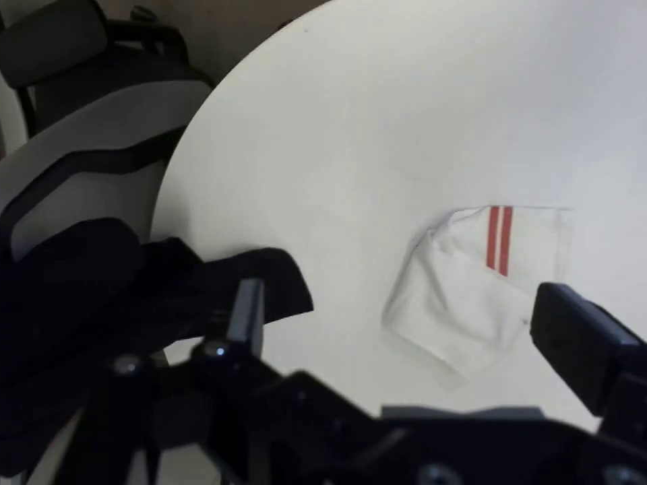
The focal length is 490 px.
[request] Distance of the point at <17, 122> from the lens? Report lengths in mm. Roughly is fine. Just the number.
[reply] 1081
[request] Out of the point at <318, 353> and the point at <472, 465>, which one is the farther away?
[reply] point at <318, 353>
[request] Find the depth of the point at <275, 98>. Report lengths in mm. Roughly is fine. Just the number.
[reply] 595
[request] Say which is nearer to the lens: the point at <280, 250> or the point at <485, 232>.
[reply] point at <485, 232>
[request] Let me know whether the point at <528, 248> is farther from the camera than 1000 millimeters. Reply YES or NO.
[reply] NO
